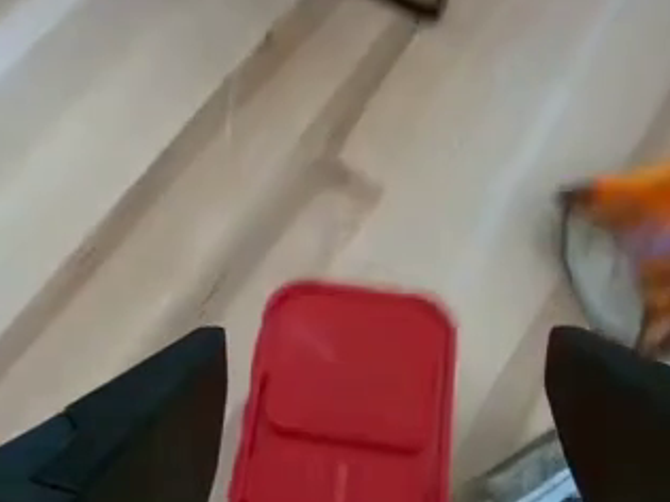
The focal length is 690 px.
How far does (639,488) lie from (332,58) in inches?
10.14

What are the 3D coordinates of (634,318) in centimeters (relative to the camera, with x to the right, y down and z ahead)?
(10.1, 2.2, 23.6)

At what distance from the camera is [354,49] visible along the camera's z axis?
1.021 ft

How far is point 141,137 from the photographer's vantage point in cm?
28.7

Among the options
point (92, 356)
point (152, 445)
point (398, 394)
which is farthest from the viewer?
point (92, 356)

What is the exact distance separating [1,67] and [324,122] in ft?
0.49

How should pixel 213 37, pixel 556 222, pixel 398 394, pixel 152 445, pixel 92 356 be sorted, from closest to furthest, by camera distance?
pixel 152 445
pixel 398 394
pixel 92 356
pixel 556 222
pixel 213 37

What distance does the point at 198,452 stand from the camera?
9.0 centimetres

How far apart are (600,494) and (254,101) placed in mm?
239

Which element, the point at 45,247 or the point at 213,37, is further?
the point at 213,37

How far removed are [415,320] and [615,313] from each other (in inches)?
4.25

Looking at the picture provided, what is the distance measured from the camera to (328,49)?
31.1 cm

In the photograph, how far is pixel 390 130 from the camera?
292 mm

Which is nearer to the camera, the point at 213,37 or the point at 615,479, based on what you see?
the point at 615,479

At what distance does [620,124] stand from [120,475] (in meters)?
0.28

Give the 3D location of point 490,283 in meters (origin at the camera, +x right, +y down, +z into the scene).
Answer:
(0.058, 0.012, 0.263)

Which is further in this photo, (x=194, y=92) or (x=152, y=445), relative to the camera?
(x=194, y=92)

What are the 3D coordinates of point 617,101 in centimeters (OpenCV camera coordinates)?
(12.3, -6.6, 30.3)

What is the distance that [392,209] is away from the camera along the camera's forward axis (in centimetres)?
27.6

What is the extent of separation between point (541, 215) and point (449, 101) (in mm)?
65

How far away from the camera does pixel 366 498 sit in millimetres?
151

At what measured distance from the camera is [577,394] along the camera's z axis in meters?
0.09

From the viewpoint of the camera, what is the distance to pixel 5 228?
26.6 cm
